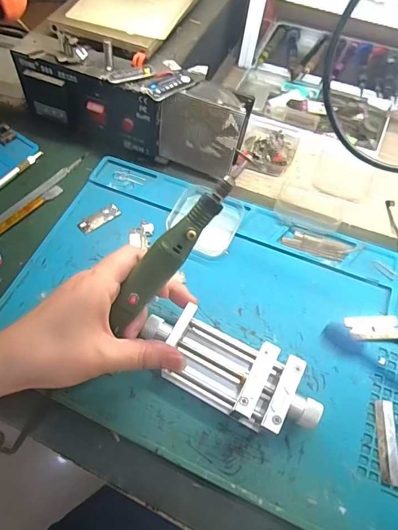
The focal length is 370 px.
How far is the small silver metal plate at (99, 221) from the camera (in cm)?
36.9
